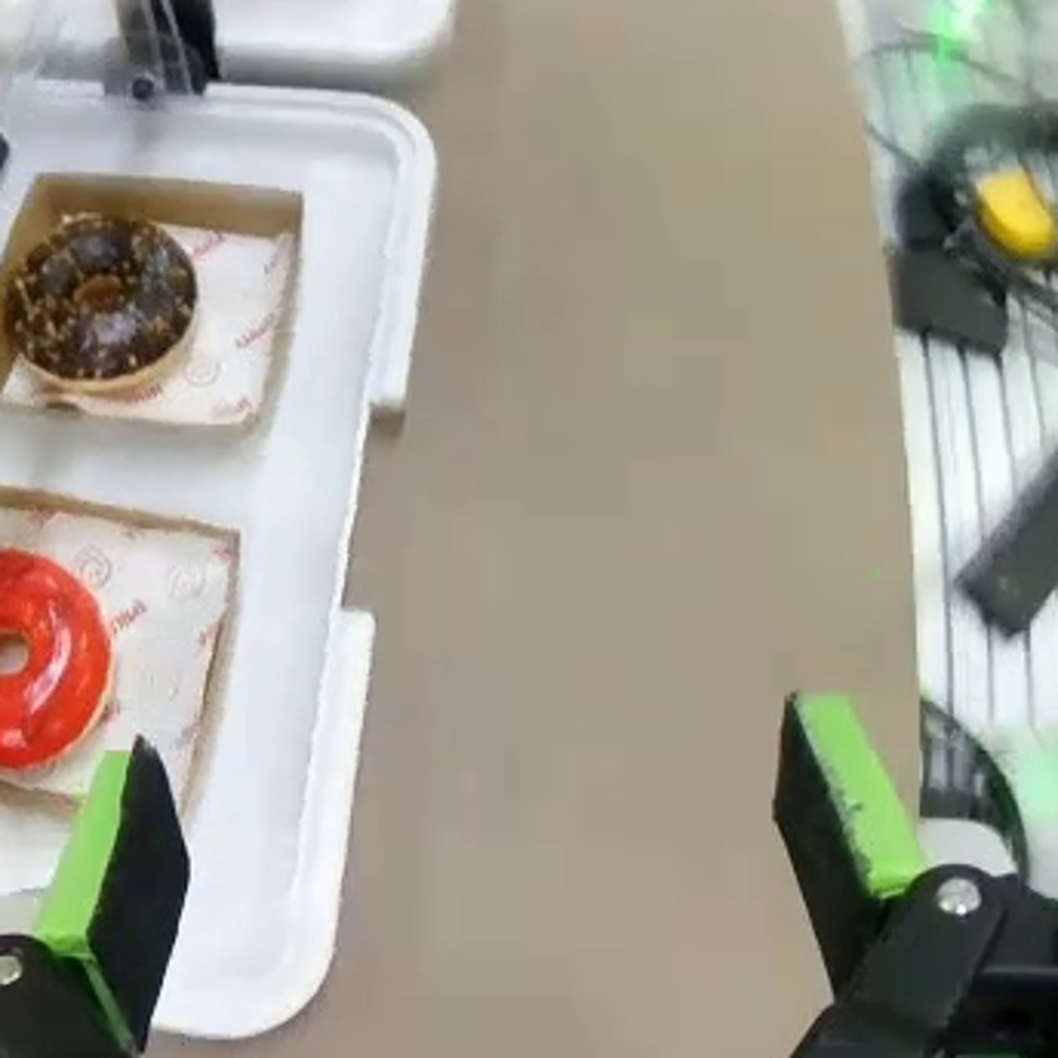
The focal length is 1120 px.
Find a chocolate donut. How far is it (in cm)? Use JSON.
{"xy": [103, 299], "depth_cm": 51.2}
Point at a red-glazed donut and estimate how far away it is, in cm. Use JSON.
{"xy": [13, 721], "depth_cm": 41.8}
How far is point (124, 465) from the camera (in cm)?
50.3
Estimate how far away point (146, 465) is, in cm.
50.3
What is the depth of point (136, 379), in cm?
49.9
